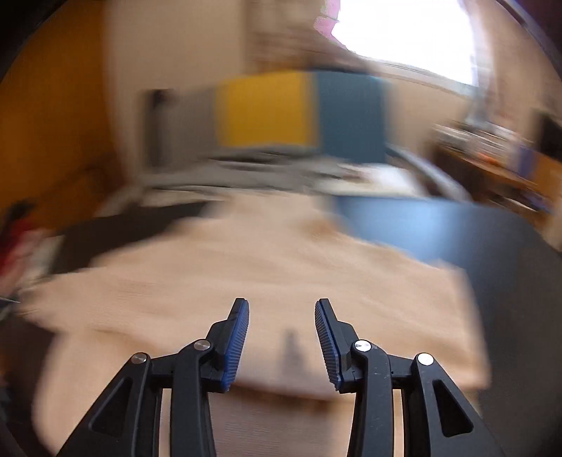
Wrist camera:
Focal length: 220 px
Query: Does the spot at column 357, row 300 lie beyond 140 mm of the camera?
A: Yes
B: No
Result: A
Query: Say the depth of the spot at column 410, row 126.
A: 228 mm
B: 956 mm
C: 467 mm
Result: B
Query: Tell me the distance from the viewpoint to the spot at column 137, row 315.
A: 387 mm
B: 791 mm
C: 189 mm
Result: C
Query: i need the depth for the spot at column 254, row 301
A: 340 mm
B: 205 mm
Result: B
Query: Find the distance between the spot at column 410, row 121 and the camera.
A: 535 mm
B: 936 mm
C: 306 mm
Result: B
Query: is the spot at column 319, row 117 more distant from the lens than the spot at column 288, row 287
A: Yes
B: No
Result: A
